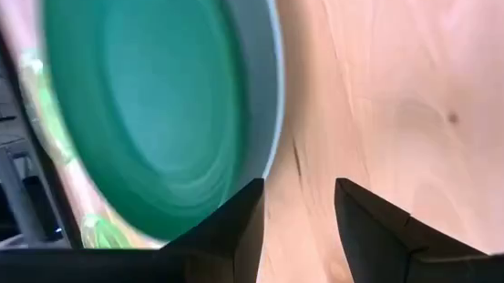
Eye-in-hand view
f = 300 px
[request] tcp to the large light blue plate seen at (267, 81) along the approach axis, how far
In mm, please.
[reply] 73
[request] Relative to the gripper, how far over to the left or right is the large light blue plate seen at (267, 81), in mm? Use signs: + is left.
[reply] +13
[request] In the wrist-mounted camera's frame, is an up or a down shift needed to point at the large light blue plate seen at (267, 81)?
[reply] up
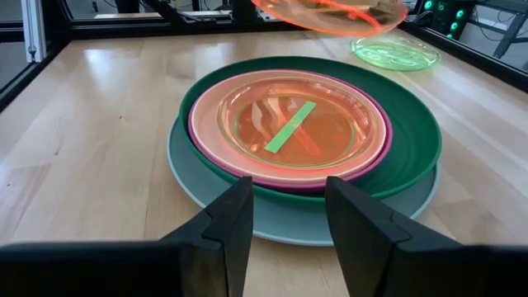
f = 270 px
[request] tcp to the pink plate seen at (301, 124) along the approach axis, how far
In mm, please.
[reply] 171
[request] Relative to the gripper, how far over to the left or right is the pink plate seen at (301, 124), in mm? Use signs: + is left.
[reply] -28
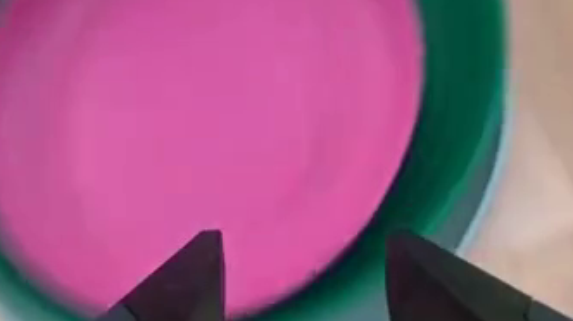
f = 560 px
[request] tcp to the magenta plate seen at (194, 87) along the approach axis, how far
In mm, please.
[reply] 148
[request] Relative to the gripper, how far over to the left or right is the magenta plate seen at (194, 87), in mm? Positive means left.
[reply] +34
